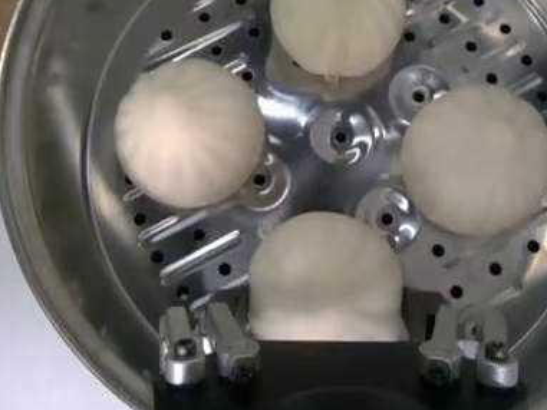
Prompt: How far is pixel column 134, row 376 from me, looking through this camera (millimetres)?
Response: It's 183 millimetres away.

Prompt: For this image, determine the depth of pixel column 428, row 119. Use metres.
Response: About 0.232 metres from the camera.

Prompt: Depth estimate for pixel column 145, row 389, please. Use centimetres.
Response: 18.1 centimetres, roughly.

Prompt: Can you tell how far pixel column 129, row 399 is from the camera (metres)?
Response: About 0.178 metres from the camera.

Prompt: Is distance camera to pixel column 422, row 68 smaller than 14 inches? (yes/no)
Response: yes

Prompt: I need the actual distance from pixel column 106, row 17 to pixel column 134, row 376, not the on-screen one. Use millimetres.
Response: Somewhere around 183 millimetres.

